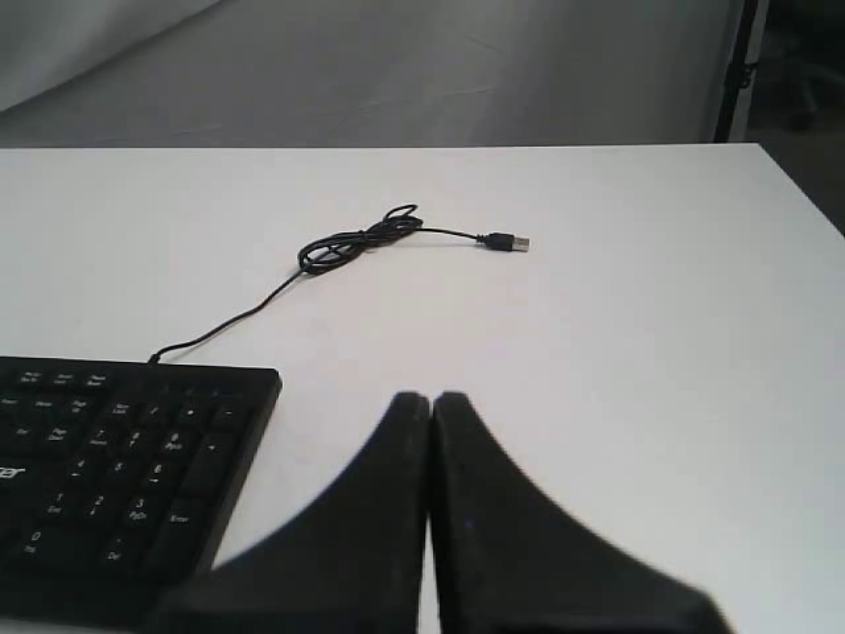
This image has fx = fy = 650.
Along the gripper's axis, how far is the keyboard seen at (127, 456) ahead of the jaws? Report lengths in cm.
15.4 cm
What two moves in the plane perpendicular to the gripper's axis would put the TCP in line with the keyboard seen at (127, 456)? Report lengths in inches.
5.2 in left and 4.0 in down
